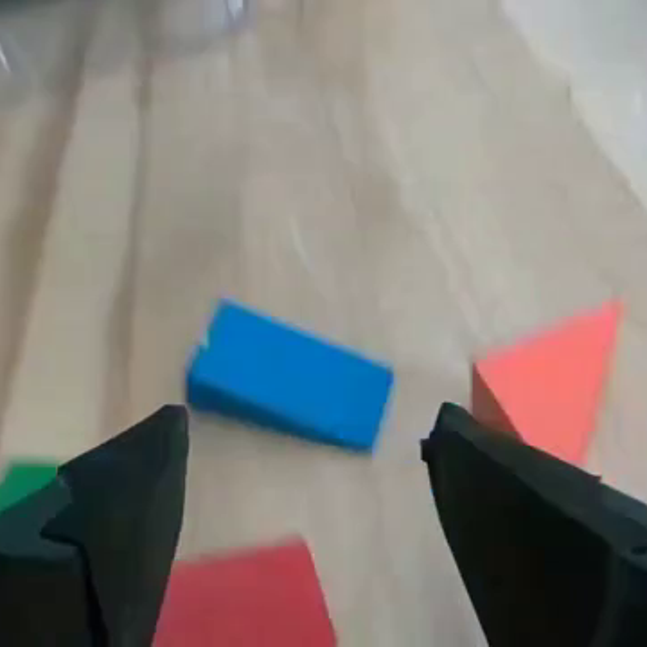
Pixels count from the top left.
(1) If the photo were mistakenly rotated 180 degrees and then flipped top-to-bottom, which side of centre would the orange block at (538, 378) be on, left or right?
Options: left | right
Solution: left
(2) Would a line sliding down from the top of the photo reach the blue block at (275, 378) before the orange-red block at (243, 595)?
Options: yes | no
Solution: yes
(3) With pixel x increasing to the right, is the orange block at (538, 378)'s x-coordinate minus the image centre's x negative or positive?
Options: negative | positive
Solution: positive
